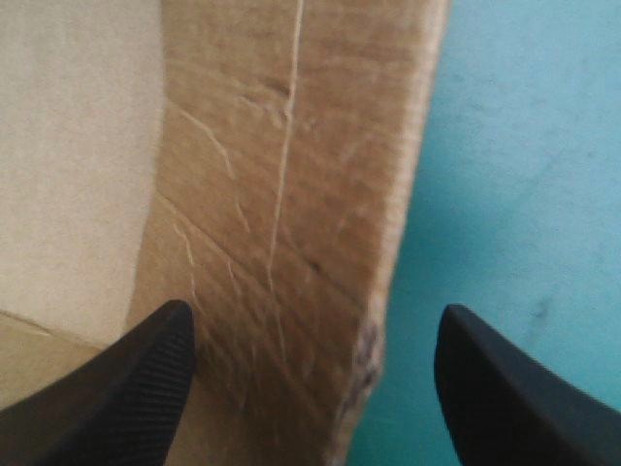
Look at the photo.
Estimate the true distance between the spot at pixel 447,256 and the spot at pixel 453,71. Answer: Approx. 2.7 inches
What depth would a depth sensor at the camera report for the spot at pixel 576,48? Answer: Approx. 6.5 inches
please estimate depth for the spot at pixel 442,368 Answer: Approx. 4.5 inches
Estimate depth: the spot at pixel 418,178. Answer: Approx. 7.2 inches
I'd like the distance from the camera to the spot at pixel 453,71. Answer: Approx. 6.9 inches
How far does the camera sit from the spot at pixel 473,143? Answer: Approx. 7.0 inches
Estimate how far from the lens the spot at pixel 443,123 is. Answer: Approx. 7.0 inches
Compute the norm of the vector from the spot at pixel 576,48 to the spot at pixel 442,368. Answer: Approx. 4.8 inches
